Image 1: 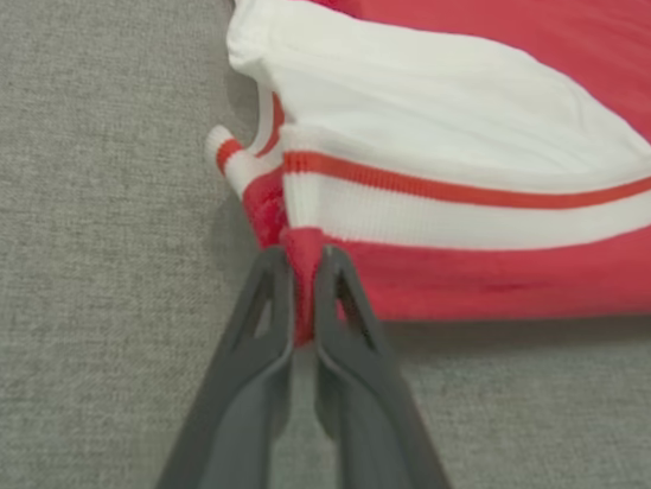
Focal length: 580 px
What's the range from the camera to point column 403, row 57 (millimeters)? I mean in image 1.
197
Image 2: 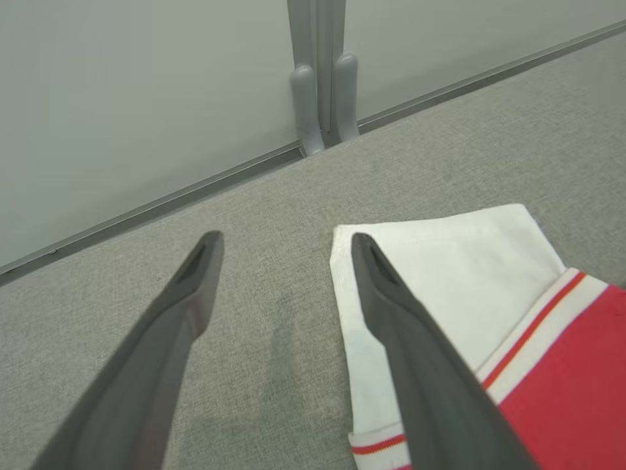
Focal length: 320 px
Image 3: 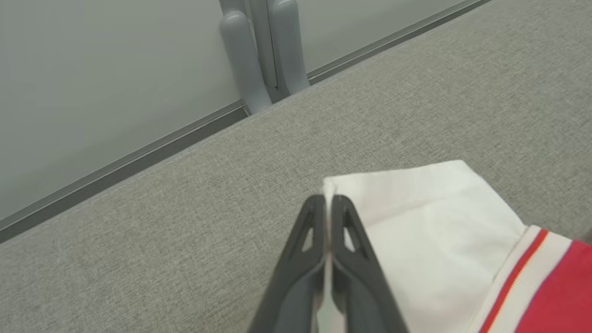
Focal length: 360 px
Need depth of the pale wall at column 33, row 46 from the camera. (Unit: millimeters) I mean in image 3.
373
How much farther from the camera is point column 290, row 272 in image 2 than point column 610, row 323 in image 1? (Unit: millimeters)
43
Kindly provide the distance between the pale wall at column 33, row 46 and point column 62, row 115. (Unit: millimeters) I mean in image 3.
97
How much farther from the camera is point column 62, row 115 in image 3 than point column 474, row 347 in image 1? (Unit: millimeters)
294
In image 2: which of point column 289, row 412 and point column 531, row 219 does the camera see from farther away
point column 531, row 219
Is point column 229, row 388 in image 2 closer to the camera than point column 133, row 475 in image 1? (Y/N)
N
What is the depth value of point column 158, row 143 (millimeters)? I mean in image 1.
164
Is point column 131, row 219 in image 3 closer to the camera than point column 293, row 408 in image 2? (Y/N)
N
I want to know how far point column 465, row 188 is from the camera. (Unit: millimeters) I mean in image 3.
193
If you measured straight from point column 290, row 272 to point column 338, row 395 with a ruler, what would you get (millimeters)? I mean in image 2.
78
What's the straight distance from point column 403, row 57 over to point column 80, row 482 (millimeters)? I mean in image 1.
159
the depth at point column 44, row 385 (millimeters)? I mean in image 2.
187
